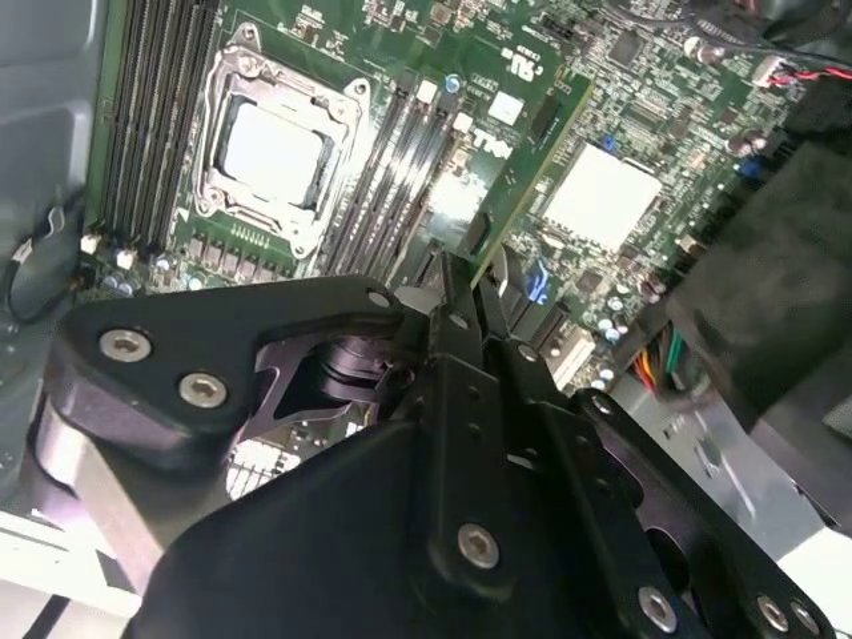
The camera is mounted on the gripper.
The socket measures 75 millimetres across.
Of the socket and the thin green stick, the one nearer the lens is the thin green stick.
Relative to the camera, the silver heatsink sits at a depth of 260 millimetres.
